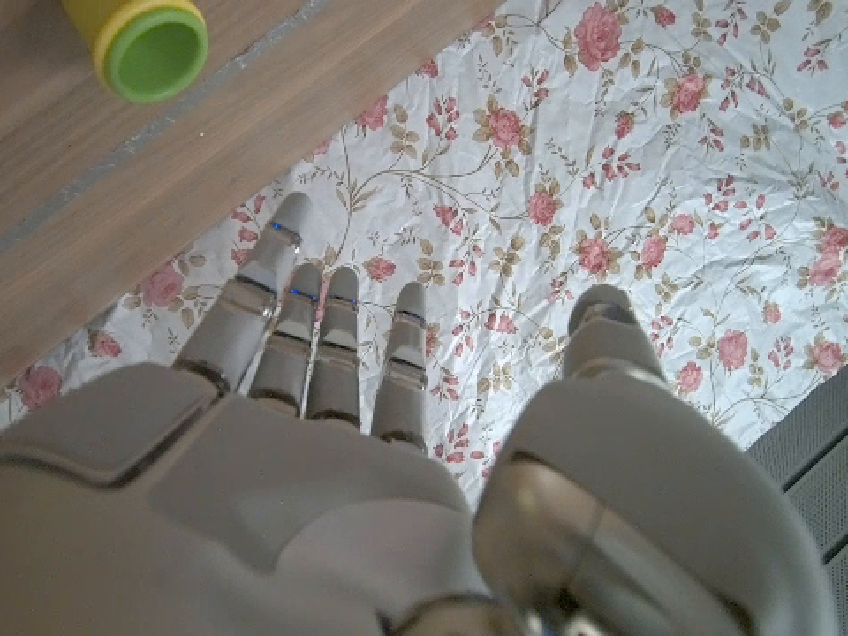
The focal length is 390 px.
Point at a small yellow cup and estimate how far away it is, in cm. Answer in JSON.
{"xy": [159, 60], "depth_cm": 19.2}
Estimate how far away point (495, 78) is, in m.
0.58
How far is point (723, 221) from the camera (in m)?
0.66
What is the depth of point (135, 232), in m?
0.40
